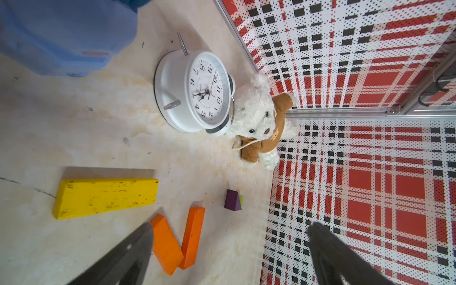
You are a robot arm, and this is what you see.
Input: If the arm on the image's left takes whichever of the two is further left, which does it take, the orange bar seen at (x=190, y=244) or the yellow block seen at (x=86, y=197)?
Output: the yellow block
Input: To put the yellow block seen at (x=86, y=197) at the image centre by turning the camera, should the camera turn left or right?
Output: left
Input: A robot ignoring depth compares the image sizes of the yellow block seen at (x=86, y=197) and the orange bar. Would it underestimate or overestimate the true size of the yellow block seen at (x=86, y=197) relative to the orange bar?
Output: overestimate
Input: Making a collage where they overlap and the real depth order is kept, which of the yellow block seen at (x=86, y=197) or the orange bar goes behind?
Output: the orange bar
